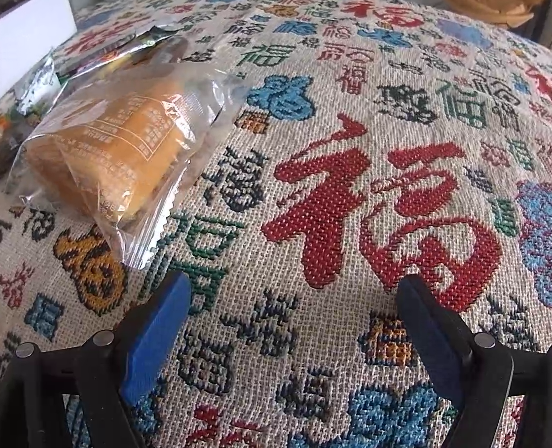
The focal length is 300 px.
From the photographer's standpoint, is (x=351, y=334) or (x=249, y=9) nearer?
(x=351, y=334)

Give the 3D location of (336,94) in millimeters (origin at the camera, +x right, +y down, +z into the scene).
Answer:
(43, -91, 199)

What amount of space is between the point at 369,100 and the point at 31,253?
0.241 metres

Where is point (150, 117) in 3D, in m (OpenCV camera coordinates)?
(-0.059, -0.048, 0.126)

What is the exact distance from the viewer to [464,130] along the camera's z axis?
178 millimetres

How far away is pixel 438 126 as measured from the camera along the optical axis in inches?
7.05

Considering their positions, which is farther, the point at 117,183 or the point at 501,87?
the point at 501,87

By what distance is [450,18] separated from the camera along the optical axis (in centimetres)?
34.7

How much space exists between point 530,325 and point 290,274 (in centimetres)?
11.9

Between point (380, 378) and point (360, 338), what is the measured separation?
1.8 cm

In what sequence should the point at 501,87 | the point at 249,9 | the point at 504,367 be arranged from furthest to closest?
the point at 249,9 > the point at 501,87 > the point at 504,367

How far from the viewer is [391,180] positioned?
153 mm

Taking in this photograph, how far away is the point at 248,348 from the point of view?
4.27 inches

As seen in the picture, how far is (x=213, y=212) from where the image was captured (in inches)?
5.60

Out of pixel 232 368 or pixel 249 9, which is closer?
pixel 232 368

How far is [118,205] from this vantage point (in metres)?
0.114

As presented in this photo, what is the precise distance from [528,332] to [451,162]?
108 mm

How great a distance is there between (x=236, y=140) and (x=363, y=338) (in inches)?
4.96

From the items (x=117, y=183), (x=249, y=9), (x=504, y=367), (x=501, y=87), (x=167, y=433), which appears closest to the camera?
(x=504, y=367)

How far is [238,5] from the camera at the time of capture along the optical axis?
0.345 m

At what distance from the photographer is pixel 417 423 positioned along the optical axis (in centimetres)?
8.7

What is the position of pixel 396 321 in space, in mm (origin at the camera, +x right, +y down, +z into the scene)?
(47, 40, 111)

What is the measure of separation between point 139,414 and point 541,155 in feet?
0.965
